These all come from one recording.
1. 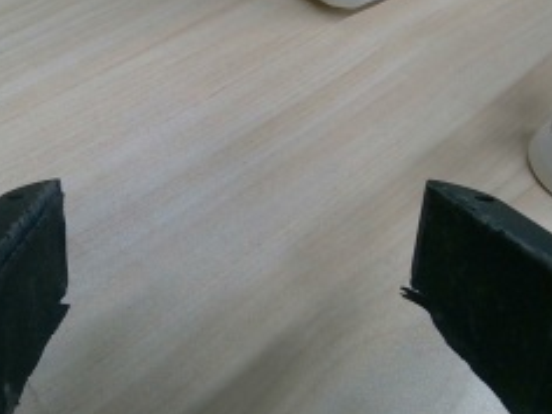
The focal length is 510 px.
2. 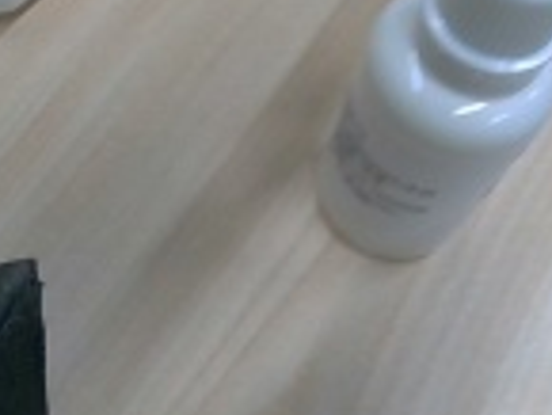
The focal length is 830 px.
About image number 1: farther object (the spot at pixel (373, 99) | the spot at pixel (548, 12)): the spot at pixel (548, 12)
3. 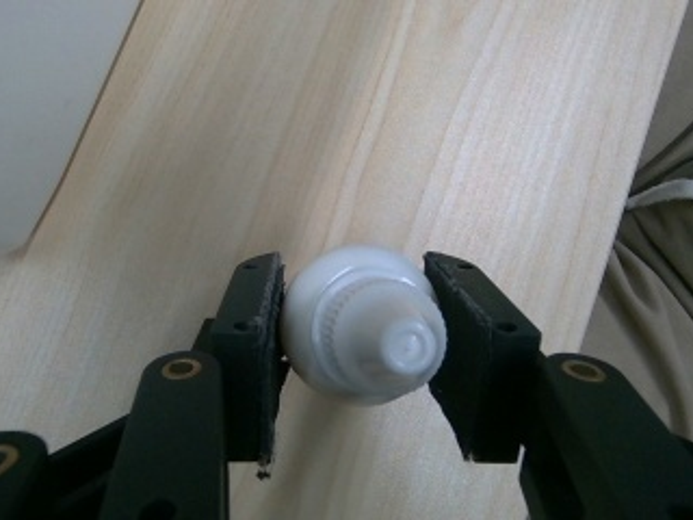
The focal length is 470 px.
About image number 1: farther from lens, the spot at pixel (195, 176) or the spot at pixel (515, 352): the spot at pixel (195, 176)
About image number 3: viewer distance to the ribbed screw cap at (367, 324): 78 millimeters
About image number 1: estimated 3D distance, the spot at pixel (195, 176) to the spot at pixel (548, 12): 165 millimeters
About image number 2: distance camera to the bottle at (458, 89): 122 millimeters
